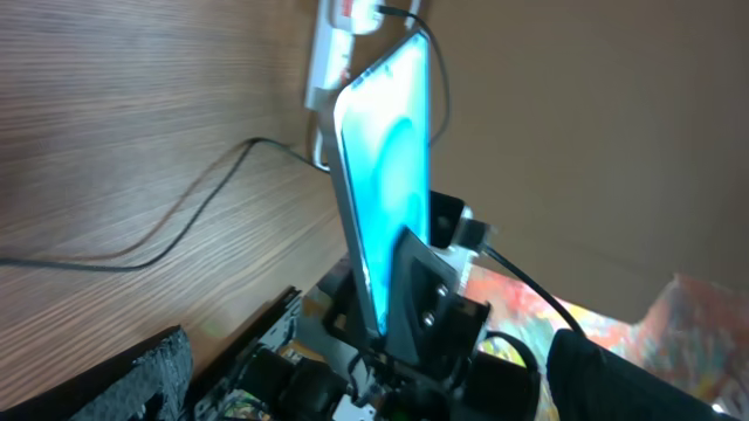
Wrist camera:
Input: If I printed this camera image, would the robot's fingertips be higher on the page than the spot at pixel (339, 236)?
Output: No.
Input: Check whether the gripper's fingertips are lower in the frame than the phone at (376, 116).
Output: Yes.
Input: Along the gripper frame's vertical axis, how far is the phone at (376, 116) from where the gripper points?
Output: Up 4.3cm.
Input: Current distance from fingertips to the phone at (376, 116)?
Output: Approx. 8.0cm.
